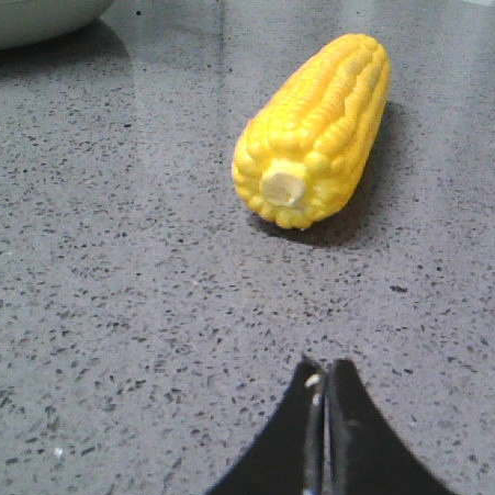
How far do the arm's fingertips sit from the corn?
0.109 metres

